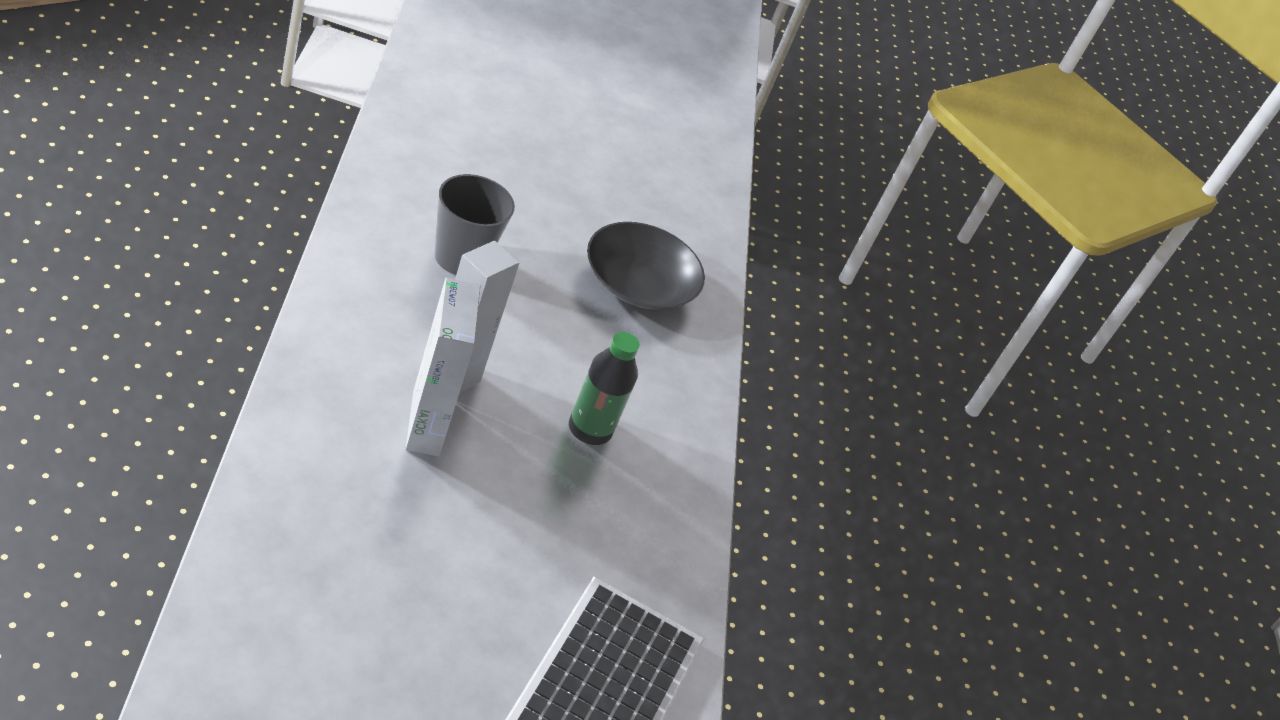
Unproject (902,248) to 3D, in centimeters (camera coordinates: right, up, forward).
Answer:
(55.7, 23.7, 315.1)

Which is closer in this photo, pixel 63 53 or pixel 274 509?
pixel 274 509

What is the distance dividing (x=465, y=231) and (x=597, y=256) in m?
0.205

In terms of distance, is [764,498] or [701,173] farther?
[764,498]

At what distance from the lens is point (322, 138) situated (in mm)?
2837

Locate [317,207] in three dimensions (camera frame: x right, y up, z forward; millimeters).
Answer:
(-587, 278, 2700)

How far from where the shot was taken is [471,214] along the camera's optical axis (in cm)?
181.2

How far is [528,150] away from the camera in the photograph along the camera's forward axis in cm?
200.3

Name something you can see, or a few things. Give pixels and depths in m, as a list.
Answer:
- bottle [605,391]: 1.608 m
- cup [471,207]: 1.806 m

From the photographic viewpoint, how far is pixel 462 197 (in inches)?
70.63

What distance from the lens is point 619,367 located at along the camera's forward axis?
1594mm

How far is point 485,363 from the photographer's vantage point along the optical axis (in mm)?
1659

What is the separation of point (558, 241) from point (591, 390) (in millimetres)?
334

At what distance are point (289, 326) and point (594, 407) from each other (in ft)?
1.161

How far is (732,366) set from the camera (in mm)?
1827

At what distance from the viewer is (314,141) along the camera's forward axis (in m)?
2.824

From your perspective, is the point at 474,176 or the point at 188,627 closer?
the point at 188,627

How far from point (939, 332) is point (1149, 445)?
1.532 feet
